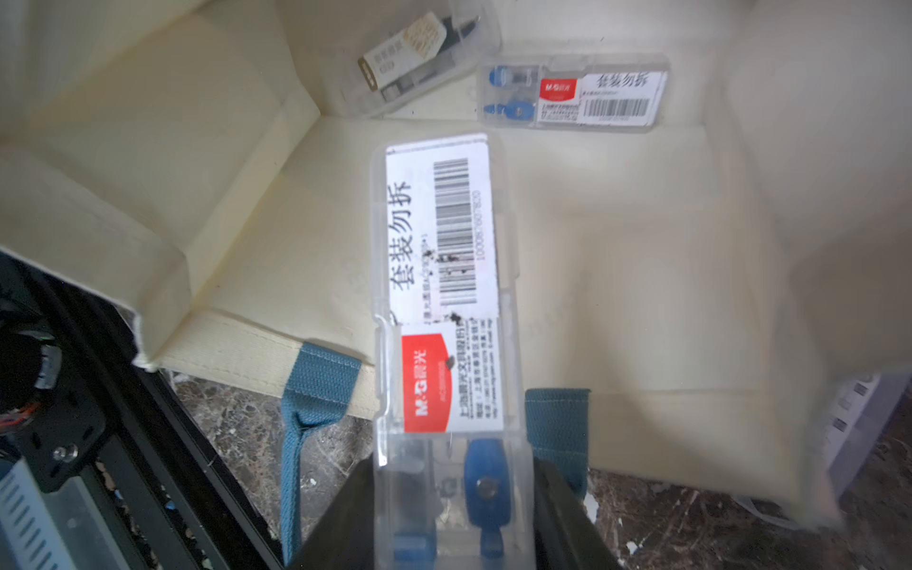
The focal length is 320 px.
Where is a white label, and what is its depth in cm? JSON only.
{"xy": [441, 256], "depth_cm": 9.0}
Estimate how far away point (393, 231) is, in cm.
9.1
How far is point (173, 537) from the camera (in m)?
0.239
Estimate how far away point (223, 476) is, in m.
0.248
